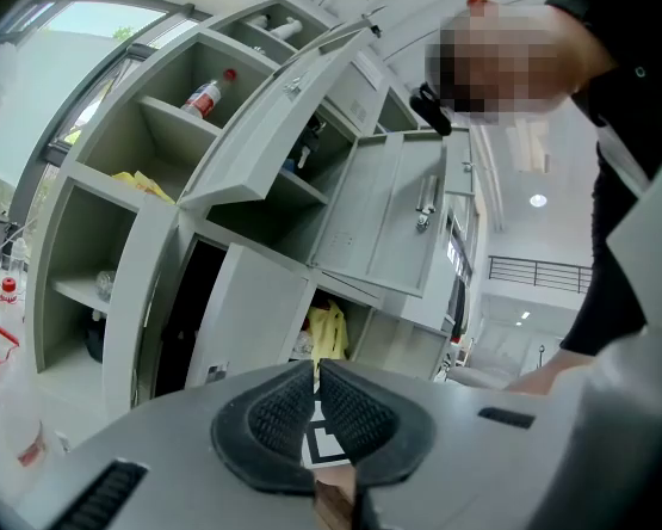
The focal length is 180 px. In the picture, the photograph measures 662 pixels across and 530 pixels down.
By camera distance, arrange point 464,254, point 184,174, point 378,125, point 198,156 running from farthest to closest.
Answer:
1. point 464,254
2. point 378,125
3. point 184,174
4. point 198,156

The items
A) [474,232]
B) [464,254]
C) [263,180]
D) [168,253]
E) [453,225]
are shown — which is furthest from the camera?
[474,232]

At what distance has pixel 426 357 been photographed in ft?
1.516

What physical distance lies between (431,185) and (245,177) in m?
0.374

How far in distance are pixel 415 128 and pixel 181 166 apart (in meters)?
1.059

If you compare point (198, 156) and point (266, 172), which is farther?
point (198, 156)

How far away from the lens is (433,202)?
1.086 ft

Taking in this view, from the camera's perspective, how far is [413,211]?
0.349 metres

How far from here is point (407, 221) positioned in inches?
13.72

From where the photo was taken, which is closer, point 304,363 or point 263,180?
point 304,363

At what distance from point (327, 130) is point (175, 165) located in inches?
21.71

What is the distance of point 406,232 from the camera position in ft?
1.123

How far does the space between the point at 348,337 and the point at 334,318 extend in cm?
8.8

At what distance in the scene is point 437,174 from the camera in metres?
0.347

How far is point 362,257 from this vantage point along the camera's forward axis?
0.364 metres

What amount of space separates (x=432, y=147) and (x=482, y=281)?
561.6 cm

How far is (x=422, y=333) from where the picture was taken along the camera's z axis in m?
0.484

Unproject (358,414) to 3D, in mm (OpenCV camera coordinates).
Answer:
(14, 70, 68)

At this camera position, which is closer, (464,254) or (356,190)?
(356,190)

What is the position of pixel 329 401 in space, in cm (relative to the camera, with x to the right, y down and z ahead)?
(0.0, 8.0, 8.8)

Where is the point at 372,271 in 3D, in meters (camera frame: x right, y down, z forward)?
(0.082, 0.012, 0.347)

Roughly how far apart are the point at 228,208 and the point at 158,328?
518 mm

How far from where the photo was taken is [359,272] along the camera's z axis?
0.352 meters
